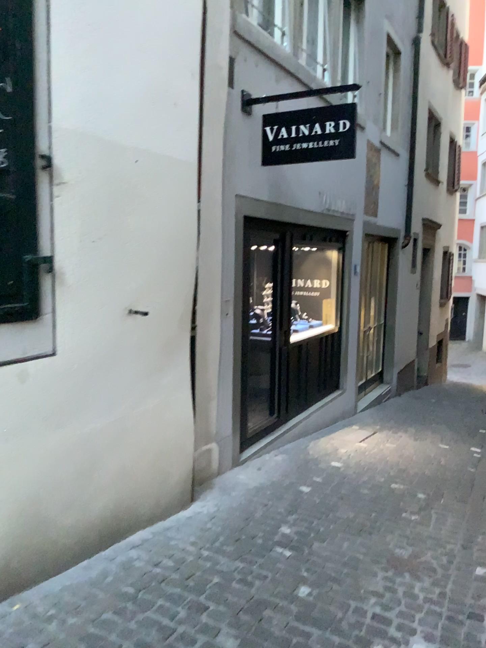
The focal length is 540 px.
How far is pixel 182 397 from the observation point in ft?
11.0

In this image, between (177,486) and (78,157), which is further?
(177,486)

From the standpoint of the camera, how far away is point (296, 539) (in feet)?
10.5

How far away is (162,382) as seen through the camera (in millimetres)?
3137

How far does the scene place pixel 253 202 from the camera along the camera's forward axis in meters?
4.51

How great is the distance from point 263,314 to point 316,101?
6.00 ft

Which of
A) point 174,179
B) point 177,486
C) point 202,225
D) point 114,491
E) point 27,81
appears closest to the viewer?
point 27,81

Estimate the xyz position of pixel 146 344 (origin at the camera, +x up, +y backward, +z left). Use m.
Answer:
(-0.15, -2.97, 0.52)

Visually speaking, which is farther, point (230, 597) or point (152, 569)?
point (152, 569)

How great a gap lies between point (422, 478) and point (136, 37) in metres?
4.11

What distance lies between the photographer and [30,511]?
7.72 ft

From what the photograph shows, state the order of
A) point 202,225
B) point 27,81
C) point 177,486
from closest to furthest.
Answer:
point 27,81
point 177,486
point 202,225

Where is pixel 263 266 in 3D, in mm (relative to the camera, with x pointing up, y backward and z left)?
(461, -4891, -192)

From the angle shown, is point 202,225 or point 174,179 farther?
point 202,225

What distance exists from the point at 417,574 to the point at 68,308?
7.59ft

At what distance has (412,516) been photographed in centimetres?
384

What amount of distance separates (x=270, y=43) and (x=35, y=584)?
4.18 metres

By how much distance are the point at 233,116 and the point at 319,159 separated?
75cm

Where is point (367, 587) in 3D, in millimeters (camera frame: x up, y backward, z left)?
(-1353, -2711, -626)

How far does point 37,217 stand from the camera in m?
2.26

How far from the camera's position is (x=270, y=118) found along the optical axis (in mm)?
4195

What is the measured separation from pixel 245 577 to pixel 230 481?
5.13 feet

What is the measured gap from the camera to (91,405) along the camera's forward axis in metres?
2.63
